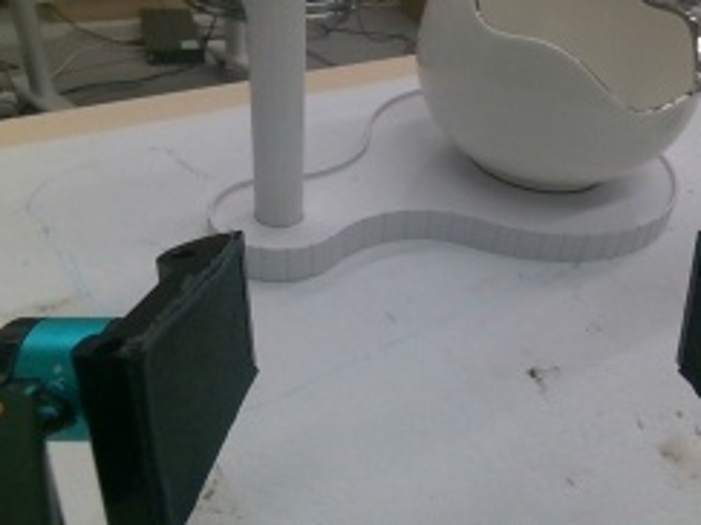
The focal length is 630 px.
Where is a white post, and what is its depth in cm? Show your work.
Position in the image: (284, 142)
Edges: (252, 73), (304, 73)
Size in pixels = 304 − 252 = 52 px
True size ≈ 1.8 cm
Depth = focal length × true size / size in pixels = 630 × 1.8 / 52 = 21.8 cm
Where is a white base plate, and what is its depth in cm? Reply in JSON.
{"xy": [413, 191], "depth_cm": 29.3}
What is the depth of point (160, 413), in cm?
7.3
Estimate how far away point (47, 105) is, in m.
1.544
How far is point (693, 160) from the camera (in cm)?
39.6
